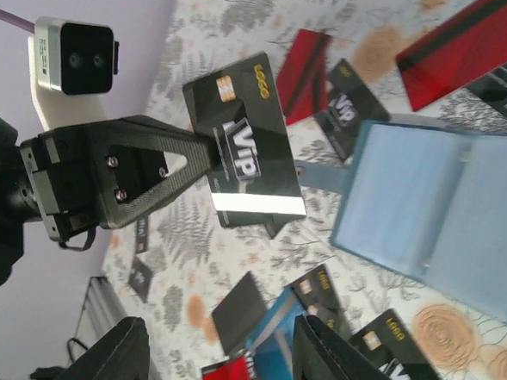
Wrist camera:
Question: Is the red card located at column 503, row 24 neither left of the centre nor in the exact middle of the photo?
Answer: Yes.

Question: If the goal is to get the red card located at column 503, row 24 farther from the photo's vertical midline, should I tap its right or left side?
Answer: Left.

